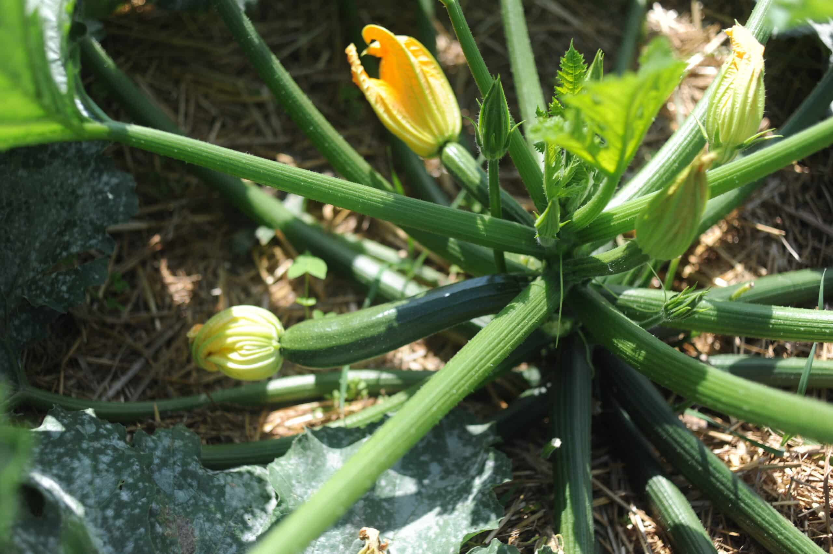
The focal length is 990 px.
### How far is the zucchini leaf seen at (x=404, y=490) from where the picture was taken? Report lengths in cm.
59.7

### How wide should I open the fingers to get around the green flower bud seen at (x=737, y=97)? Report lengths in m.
0.027

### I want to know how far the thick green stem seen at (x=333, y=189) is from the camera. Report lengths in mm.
545

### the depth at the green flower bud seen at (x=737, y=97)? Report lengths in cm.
54.7

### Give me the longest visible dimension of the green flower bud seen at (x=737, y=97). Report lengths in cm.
7.4

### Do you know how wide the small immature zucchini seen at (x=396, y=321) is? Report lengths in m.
0.027

